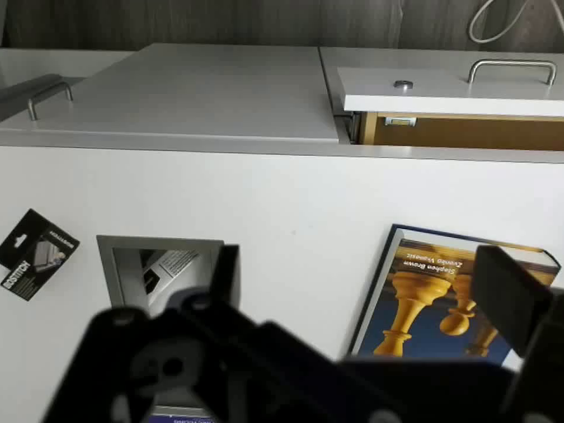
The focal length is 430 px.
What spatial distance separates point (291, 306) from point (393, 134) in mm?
270

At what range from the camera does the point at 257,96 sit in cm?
72.0

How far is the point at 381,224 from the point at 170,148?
0.27m

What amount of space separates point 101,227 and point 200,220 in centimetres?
12.9

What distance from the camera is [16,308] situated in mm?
618

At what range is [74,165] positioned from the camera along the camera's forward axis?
0.51 metres

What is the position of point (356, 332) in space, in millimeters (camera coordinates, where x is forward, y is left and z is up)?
(603, -103, -169)

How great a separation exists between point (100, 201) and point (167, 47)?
29.42 inches

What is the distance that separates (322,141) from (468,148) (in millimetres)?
196

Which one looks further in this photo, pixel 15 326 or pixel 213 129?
pixel 15 326

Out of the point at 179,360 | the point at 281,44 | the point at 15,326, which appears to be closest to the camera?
the point at 179,360

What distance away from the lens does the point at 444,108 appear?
1.765ft

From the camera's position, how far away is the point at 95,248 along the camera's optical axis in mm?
565

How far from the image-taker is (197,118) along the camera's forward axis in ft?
1.98

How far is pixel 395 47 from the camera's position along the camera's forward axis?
1284 mm

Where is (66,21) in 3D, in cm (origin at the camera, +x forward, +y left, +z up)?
(129.5, 65.1, 57.5)

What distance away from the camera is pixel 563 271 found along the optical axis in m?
0.56

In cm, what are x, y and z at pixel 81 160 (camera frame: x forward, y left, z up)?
(50.7, 23.7, 6.0)

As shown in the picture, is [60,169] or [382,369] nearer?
[382,369]

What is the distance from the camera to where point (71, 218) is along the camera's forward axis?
54.4cm

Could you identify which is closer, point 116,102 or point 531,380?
point 531,380

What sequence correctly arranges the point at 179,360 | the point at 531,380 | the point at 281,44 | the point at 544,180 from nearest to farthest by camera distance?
the point at 531,380
the point at 179,360
the point at 544,180
the point at 281,44

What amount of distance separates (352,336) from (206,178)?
30.8 cm
